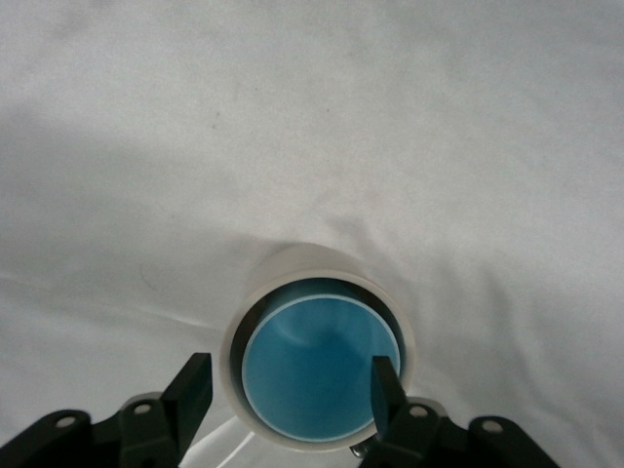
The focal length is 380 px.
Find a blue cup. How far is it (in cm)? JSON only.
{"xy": [317, 336], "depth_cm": 24.5}
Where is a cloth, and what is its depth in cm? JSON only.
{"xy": [432, 140], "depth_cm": 24.8}
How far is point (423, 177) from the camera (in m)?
0.251
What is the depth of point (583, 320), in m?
0.276
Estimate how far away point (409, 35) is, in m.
0.236
